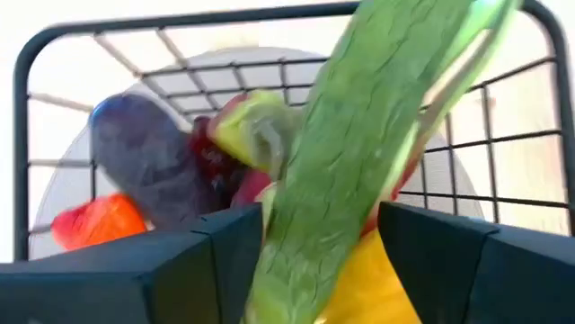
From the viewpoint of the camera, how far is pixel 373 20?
81mm

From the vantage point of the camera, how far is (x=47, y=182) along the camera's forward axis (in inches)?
9.15

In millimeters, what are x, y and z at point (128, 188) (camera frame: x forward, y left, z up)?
(131, 74, -11)

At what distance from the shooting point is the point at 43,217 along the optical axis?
229 millimetres

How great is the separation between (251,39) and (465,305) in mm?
237

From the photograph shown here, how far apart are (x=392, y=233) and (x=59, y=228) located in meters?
0.14

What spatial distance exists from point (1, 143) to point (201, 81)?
0.563ft

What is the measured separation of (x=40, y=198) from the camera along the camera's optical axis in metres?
0.23

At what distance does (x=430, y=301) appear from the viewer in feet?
0.24

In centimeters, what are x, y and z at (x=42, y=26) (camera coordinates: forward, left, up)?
(24.5, 21.0, 11.8)

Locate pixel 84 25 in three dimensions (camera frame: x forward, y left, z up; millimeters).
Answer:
(128, 92, 62)

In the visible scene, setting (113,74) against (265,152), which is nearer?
(265,152)

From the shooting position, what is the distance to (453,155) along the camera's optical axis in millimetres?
220

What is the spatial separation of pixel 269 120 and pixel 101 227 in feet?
0.28

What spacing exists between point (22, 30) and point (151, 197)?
237 millimetres

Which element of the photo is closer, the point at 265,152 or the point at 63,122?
the point at 265,152

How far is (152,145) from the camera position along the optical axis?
0.13 m

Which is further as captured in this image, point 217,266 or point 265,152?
point 265,152

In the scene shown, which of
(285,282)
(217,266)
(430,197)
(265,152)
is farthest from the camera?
(430,197)

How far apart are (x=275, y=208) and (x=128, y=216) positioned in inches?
2.82

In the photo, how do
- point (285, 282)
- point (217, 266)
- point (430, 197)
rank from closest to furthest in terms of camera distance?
point (217, 266) < point (285, 282) < point (430, 197)

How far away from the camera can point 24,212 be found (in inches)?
4.56

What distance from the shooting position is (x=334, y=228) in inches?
3.74
